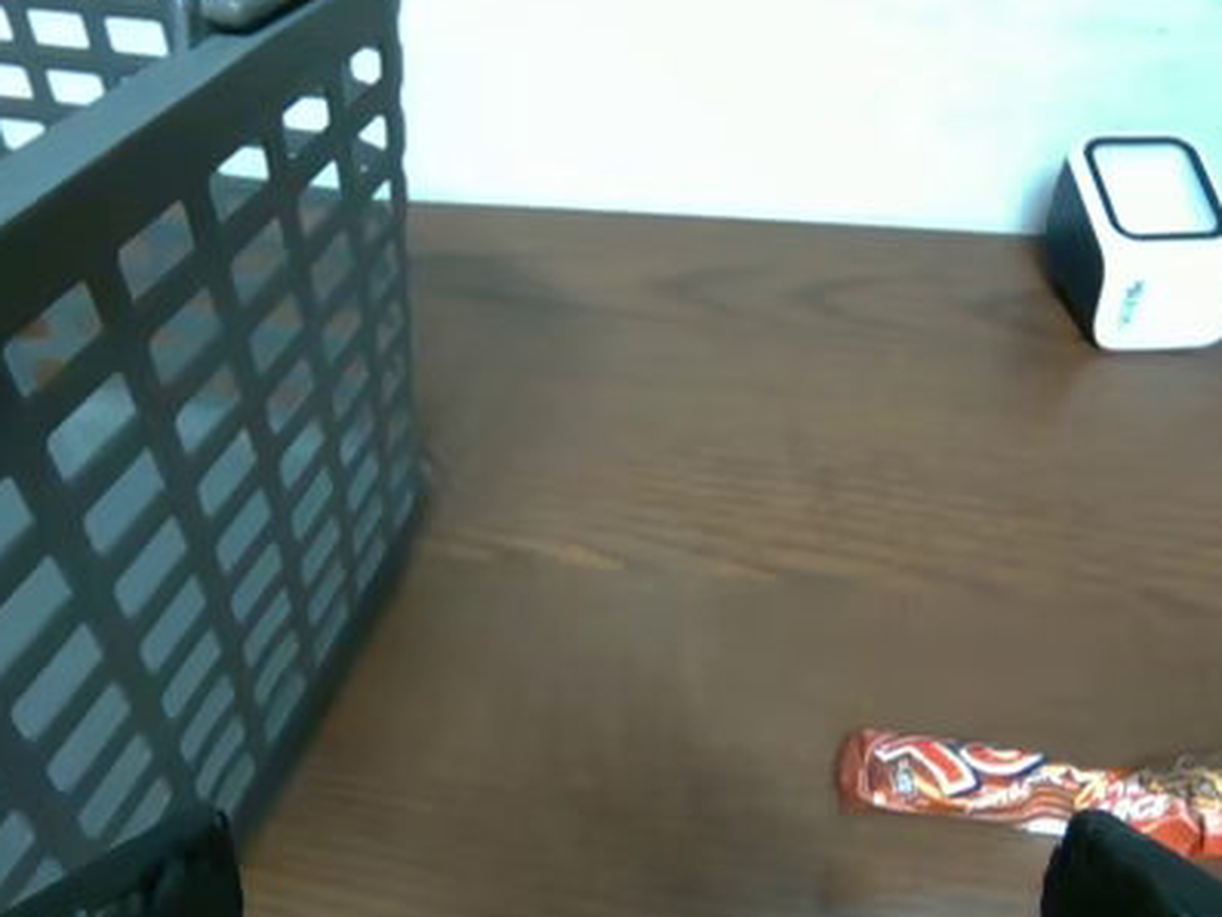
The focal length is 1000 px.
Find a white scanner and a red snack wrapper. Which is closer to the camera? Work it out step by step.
White scanner: pixel (1155, 244), depth ~ 55.6 cm
Red snack wrapper: pixel (1091, 786), depth ~ 36.9 cm
Compare the depths: 36.9 < 55.6
Closer: red snack wrapper
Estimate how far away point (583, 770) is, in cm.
39.2
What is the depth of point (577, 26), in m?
0.636
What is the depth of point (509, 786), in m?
0.387
